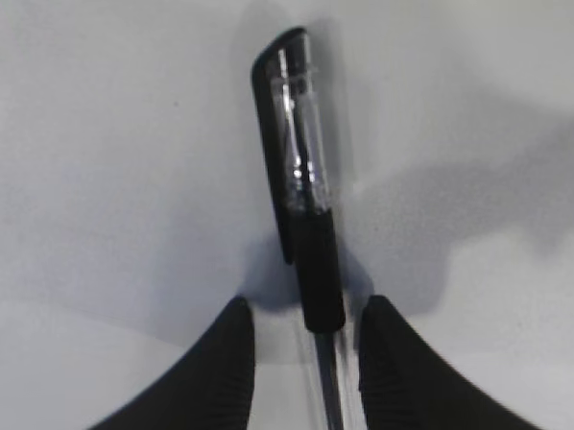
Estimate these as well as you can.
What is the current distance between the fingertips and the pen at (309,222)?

2.9cm

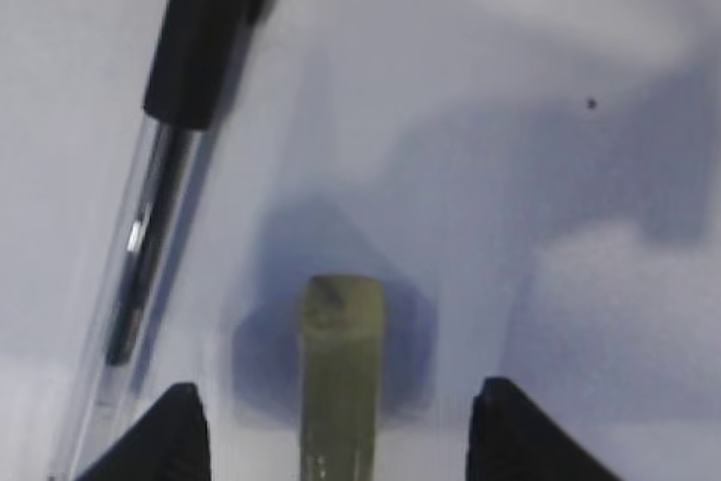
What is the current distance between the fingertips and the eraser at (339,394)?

1.3cm

